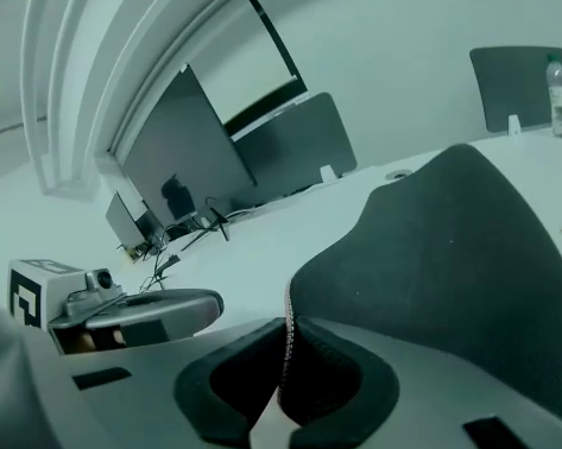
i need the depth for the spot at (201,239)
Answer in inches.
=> approximately 26.9 in
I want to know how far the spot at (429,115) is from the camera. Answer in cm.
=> approximately 50.4 cm
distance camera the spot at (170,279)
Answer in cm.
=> approximately 48.1 cm
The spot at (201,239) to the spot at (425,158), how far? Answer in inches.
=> approximately 31.3 in
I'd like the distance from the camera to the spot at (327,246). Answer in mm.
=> approximately 278 mm
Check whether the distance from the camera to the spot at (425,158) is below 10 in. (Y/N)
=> N
